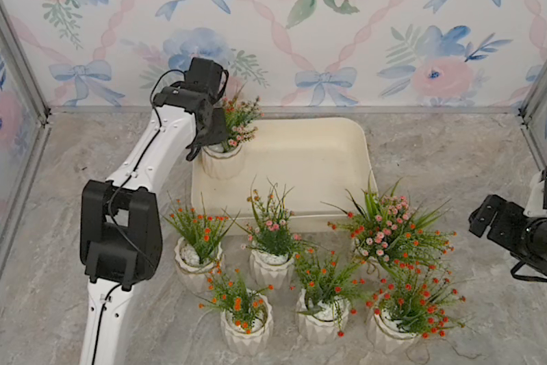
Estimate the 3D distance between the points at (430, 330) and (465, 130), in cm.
60.6
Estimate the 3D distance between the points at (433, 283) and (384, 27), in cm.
56.6
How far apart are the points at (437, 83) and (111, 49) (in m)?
0.757
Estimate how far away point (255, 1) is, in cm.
105.5
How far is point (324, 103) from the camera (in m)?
1.268
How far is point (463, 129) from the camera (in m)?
1.209
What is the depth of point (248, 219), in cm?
90.0
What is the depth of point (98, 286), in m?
0.657
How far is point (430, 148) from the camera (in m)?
1.168
